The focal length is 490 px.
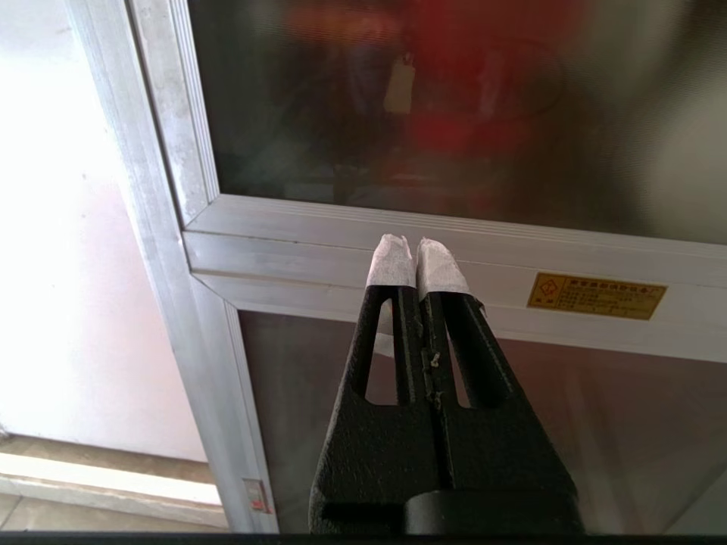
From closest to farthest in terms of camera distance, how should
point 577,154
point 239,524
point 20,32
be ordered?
point 577,154 → point 20,32 → point 239,524

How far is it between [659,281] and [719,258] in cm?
4.2

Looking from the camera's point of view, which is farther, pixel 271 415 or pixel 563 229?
pixel 271 415

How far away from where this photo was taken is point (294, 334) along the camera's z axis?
461 millimetres

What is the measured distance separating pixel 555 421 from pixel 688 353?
14.8cm

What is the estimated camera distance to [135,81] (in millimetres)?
326

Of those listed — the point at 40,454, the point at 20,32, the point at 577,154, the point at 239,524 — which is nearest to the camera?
the point at 577,154

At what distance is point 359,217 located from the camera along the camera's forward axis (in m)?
0.375

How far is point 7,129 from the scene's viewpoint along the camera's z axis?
522mm

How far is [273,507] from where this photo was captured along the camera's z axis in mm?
669

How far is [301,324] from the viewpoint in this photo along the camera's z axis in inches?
17.80

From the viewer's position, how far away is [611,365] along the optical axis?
43.3 centimetres

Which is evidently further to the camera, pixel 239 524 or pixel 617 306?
pixel 239 524

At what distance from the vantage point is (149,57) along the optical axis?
0.316 m

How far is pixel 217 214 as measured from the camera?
389mm

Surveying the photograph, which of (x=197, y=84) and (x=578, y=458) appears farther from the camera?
(x=578, y=458)

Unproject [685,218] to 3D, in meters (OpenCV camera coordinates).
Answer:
(0.228, -0.038, 0.337)

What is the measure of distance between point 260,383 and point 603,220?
35.8 centimetres

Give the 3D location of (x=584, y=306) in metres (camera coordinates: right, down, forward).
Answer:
(0.180, 0.028, 0.393)

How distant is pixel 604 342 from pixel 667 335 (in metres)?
0.049

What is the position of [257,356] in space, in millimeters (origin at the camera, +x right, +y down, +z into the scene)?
(-105, 84, 486)

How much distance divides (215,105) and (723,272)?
1.277 ft
